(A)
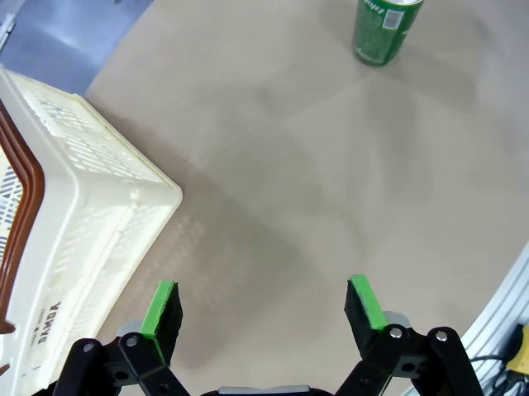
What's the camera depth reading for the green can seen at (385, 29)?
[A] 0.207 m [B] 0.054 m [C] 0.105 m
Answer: A
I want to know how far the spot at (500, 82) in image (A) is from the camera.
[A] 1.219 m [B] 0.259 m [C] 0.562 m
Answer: B
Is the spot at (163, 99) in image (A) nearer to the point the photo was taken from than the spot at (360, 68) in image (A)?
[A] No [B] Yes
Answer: A
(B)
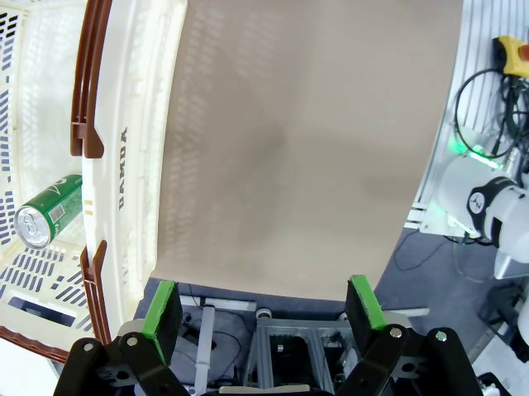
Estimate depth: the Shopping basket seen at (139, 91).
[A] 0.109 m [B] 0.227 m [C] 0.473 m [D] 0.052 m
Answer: B
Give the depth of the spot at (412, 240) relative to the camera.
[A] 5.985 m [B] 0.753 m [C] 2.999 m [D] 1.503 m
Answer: D
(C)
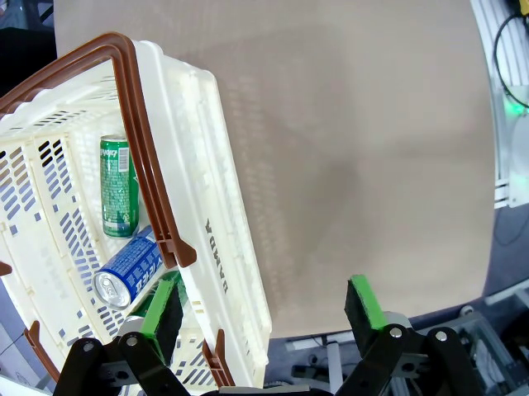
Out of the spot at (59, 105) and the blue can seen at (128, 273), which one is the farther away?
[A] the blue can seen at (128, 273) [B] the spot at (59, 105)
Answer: A
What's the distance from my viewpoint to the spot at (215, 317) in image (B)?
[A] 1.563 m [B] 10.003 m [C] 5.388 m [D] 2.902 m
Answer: A
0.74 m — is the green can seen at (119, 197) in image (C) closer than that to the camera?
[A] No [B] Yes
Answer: B
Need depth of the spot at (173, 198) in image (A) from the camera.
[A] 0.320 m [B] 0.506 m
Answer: A
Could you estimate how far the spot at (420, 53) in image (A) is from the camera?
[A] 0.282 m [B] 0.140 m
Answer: A
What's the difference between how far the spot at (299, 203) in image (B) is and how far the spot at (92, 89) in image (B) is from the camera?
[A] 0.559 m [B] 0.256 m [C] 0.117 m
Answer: B
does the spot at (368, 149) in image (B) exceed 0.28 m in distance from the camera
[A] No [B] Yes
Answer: B
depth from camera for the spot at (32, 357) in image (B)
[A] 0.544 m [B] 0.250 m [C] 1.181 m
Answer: A
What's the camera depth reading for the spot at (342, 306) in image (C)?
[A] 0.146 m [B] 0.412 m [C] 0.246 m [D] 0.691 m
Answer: B
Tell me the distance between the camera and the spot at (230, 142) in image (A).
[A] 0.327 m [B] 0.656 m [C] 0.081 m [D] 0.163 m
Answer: A
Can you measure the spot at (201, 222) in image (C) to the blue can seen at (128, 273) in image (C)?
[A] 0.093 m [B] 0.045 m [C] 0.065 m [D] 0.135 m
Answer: D
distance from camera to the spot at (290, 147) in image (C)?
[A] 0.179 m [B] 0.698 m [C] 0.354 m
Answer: C
